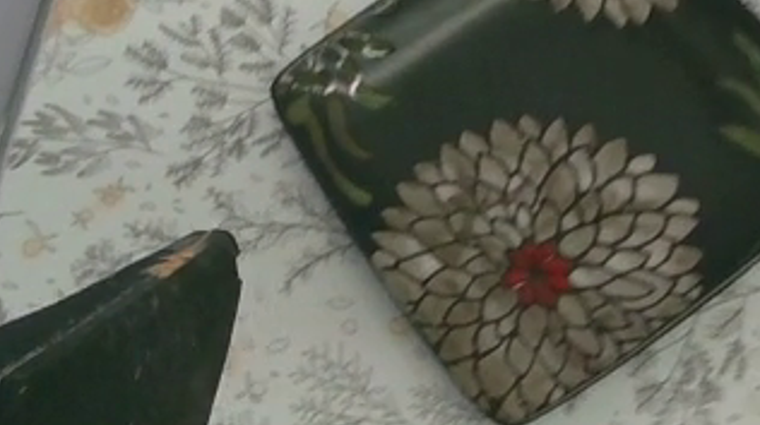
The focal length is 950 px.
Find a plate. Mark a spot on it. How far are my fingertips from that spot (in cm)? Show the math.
Where the fingertips would meet: pixel (511, 257), depth ≈ 14.9 cm
Plate: pixel (556, 135), depth ≈ 41.4 cm
Ahead = object depth - fingertip depth = 41.4 - 14.9 = 26.5 cm
Right of the fingertips ≈ 1.8 cm
Down from the fingertips ≈ -2.1 cm
Straight-line distance = sqrt(ahead^2 + right^2 + down^2) = sqrt(26.5^2 + 1.8^2 + (-2.1)^2) = 26.6 cm
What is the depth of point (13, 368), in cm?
9.0
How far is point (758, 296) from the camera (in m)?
0.389
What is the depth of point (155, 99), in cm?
44.9
